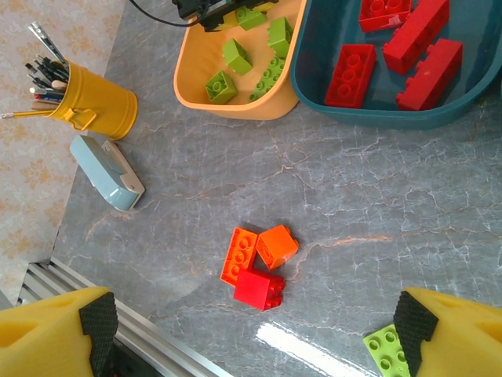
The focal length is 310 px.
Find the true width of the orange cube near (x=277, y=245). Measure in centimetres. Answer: Somewhere near 4.2 centimetres.
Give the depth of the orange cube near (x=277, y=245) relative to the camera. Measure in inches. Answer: 12.3 inches, roughly.
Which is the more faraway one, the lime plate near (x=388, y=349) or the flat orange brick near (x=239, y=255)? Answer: The flat orange brick sits farther back.
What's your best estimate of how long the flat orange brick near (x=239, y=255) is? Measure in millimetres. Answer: 63 millimetres end to end.
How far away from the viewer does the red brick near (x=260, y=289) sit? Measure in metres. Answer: Estimated at 0.306 metres.
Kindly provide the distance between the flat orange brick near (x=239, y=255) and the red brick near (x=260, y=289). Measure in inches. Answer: About 2.3 inches apart.
